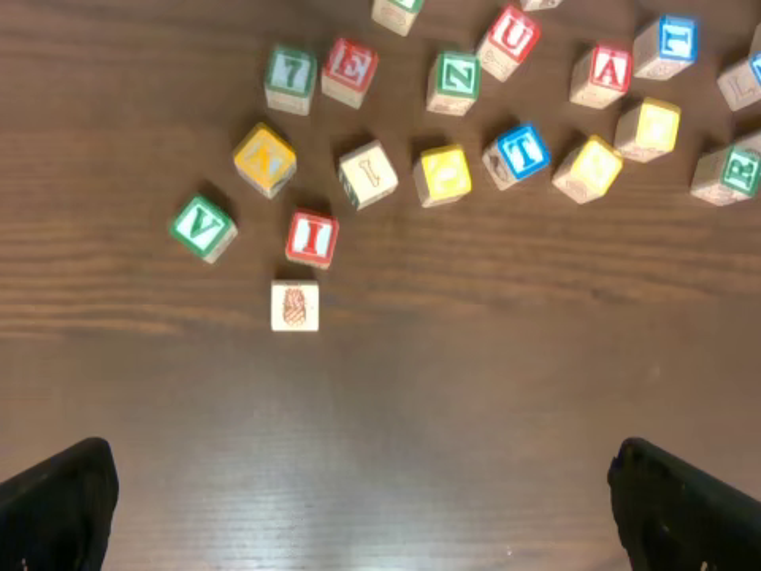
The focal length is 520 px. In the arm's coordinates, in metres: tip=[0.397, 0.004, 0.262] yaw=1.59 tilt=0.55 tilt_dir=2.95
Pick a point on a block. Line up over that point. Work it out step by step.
Block: pixel (585, 175)
Going straight down, the gripper lands at: (308, 363)
Error right in the image ≈ 0.191 m
Error up in the image ≈ 0.133 m
Image right, in the arm's axes = (cos(yaw), sin(yaw)) = (cos(1.59), sin(1.59)) = (-0.019, 1.000)
Image up, in the arm's axes = (-sin(yaw), cos(yaw)) = (-1.000, -0.019)
Move = error right × image right + error up × image up = 0.191 × (-0.019, 1.000) + 0.133 × (-1.000, -0.019) = (-0.137, 0.188) m
New position = tip + move = (0.397, 0.004) + (-0.137, 0.188) = (0.260, 0.192) m
Distance to move = √((-0.137)² + 0.188²) = 0.233 m
Lined up before the move (within 0.02 m)? 0.233 ≥ 0.02, so no
